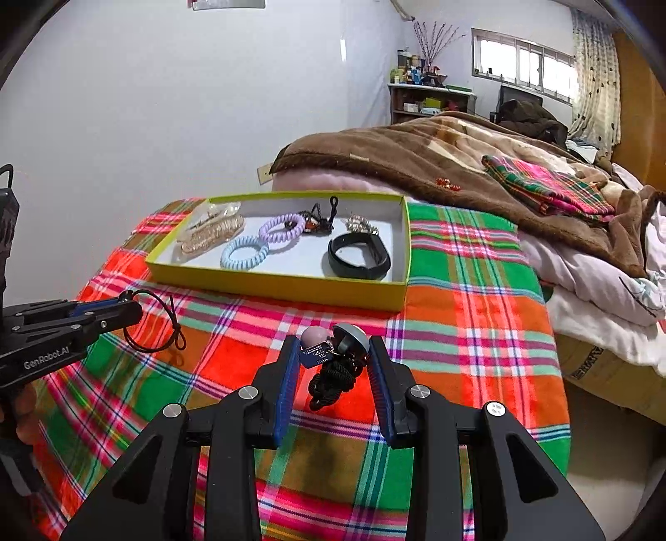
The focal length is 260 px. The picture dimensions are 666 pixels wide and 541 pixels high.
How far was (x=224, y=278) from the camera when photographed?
0.217 m

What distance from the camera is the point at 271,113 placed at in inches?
41.46

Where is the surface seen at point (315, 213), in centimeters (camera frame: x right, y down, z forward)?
(-2.0, -8.3, 31.4)

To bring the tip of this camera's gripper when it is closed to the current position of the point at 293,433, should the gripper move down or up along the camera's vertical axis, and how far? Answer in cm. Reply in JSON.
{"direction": "down", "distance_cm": 5.9}

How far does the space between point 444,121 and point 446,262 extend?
0.929 m

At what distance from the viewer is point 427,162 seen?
19.58 inches

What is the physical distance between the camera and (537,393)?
12.7cm

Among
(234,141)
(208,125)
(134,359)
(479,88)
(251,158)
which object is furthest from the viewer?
(479,88)

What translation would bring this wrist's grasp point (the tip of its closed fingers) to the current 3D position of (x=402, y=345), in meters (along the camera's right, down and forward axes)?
(0.051, 0.011, 0.048)

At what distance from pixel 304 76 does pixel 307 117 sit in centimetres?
25.6

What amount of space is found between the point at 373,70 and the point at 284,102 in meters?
1.000

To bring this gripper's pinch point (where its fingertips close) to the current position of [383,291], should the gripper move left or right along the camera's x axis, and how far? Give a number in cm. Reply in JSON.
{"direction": "right", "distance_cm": 3.8}

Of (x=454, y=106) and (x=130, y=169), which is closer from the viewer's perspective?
(x=130, y=169)

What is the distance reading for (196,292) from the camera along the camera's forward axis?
0.775 ft

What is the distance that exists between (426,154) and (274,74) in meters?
0.967

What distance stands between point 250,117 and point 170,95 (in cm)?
41.9

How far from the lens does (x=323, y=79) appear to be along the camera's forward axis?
1.188 metres

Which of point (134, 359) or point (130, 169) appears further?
point (130, 169)

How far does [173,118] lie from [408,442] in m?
1.109

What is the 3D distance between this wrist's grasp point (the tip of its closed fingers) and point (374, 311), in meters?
0.081

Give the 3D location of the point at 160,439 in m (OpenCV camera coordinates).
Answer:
(-0.050, 0.047, 0.052)

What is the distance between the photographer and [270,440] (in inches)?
2.54

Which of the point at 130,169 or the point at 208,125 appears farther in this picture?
the point at 208,125

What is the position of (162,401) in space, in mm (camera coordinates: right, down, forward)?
(-131, 95, 151)

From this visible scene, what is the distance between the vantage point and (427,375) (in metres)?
0.156

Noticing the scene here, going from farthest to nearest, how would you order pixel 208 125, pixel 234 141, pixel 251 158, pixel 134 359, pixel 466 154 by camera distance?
pixel 251 158, pixel 234 141, pixel 208 125, pixel 466 154, pixel 134 359

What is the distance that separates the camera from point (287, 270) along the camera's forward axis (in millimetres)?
247
